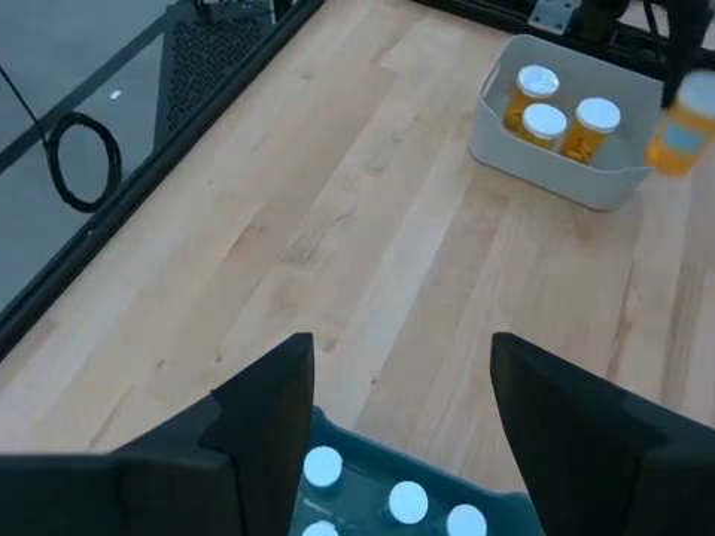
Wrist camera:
To bring the round white cap near (408, 496) toward the bottle near (712, 96), should the gripper drag it leftward in the image?
1: no
2: yes
Answer: 1
Suppose this photo were printed on window glass so it reads correctly from indoors. Seen from outdoors, is the bottle near (712, 96) to the right or left of the round white cap near (408, 496)?
1: right
2: left
Answer: 2
